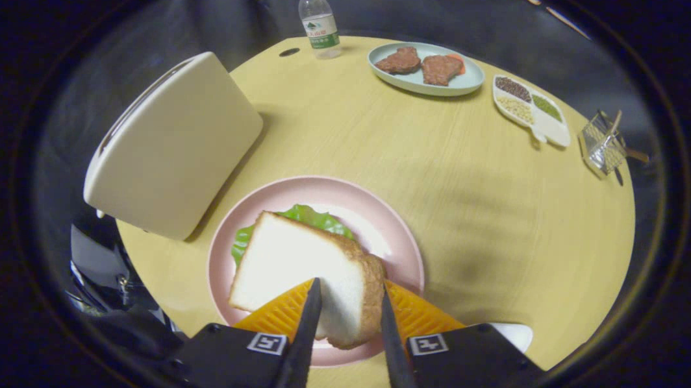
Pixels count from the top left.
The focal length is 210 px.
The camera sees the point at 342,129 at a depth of 26 cm.
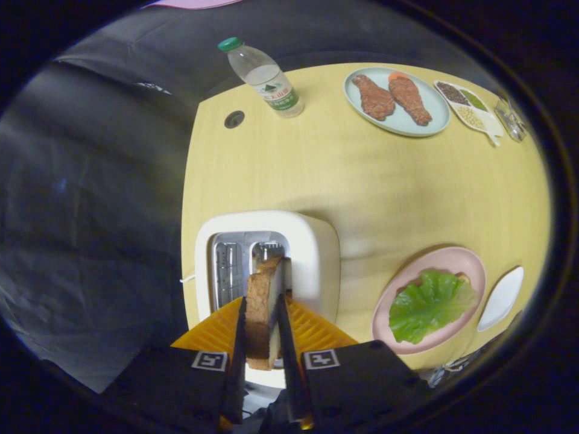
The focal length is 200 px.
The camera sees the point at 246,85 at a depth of 41 cm.
